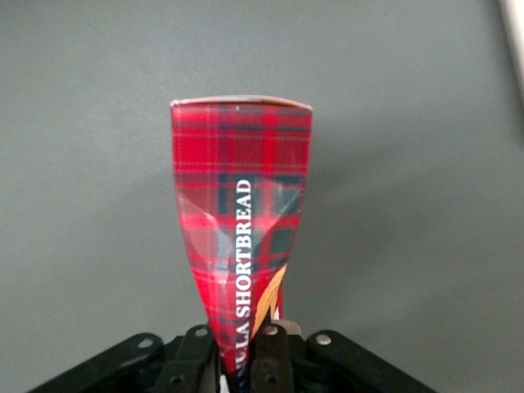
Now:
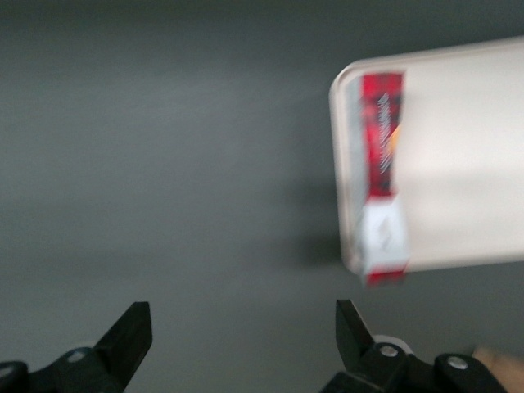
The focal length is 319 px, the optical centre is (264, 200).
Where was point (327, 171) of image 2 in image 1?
[489, 14]
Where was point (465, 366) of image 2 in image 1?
on the gripper
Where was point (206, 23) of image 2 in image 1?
out of view
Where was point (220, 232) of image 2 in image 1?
[344, 169]
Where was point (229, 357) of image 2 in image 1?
[400, 351]
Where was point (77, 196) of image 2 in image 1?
[107, 184]
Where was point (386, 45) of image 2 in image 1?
out of view
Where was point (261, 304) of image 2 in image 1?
[429, 259]
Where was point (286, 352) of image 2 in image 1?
[482, 317]
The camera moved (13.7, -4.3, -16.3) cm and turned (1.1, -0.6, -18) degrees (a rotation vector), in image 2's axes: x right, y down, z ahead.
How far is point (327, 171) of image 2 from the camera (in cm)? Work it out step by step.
Match in image 1: (489, 14)
Lens distortion: small
Without the rotation = (489, 14) rotated by (-1.1, 0.6, 18) degrees = (538, 99)
Shift in x = 538 - 327 = 211 px
Pixels from centre = 538 - 264 = 274 px
Depth = (focal length * move right - pixels from centre * move ahead) / shift = (319 * 13.7 - 274 * (-16.3)) / 211 = (4370.3 - (-4466.2)) / 211 = 8836.5 / 211 = 41.9 cm
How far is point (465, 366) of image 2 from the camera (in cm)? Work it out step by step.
Match in image 1: it moves with the camera, so can't triangulate
Depth by eye: about 9.2 cm
